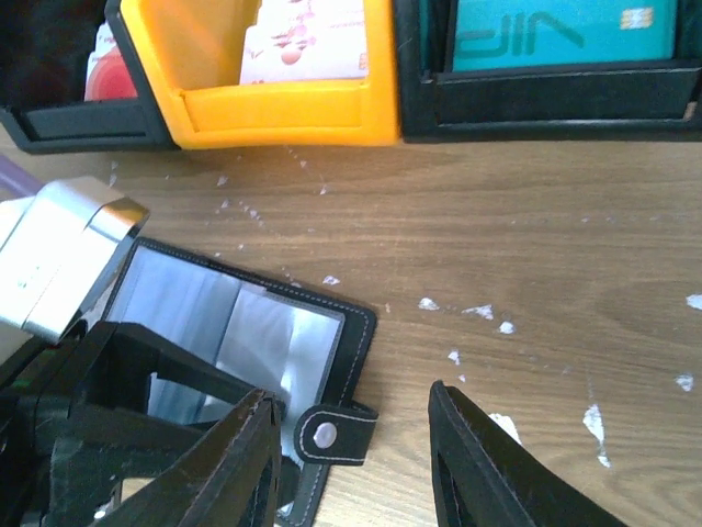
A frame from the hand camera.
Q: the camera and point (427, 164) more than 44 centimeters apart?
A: no
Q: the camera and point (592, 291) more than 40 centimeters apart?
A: no
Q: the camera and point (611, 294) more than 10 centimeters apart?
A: yes
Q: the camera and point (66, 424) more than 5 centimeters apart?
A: yes
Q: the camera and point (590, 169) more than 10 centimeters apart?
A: yes
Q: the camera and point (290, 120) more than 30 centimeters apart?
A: no
